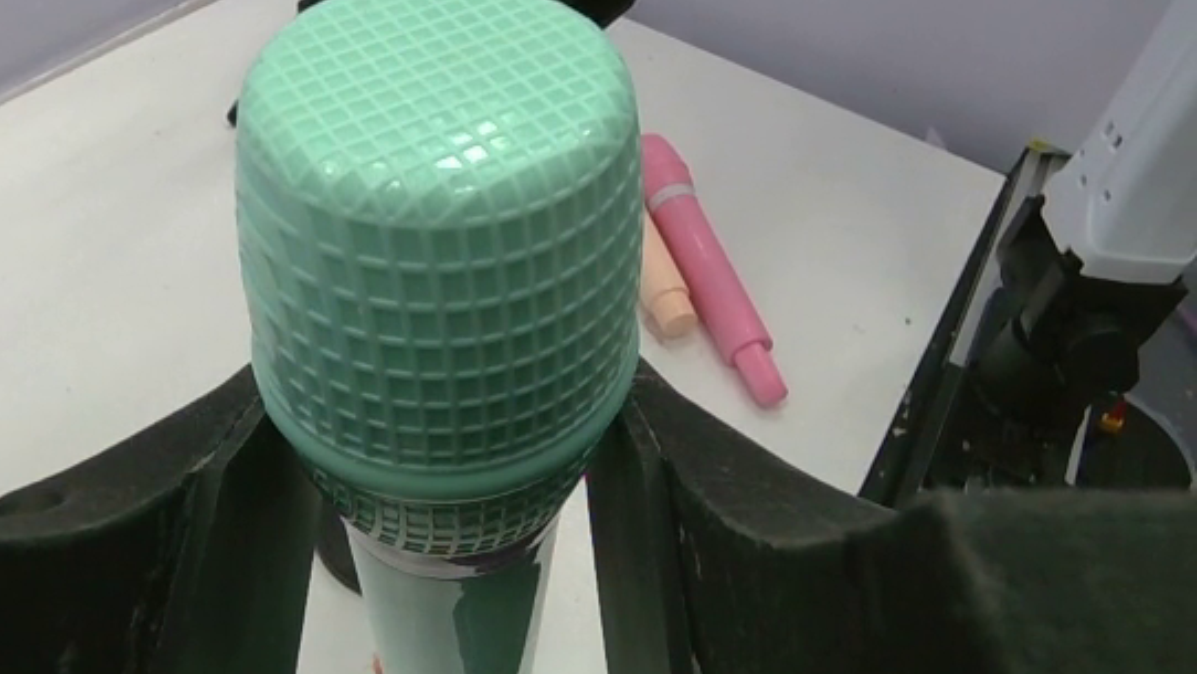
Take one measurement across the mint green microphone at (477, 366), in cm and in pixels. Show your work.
Real span ≈ 4.3 cm
Edges: (255, 366), (634, 366)
Span in pixels = 634 − 255 = 379 px
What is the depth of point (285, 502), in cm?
11.1
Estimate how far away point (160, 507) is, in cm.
7.4
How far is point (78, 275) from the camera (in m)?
0.588
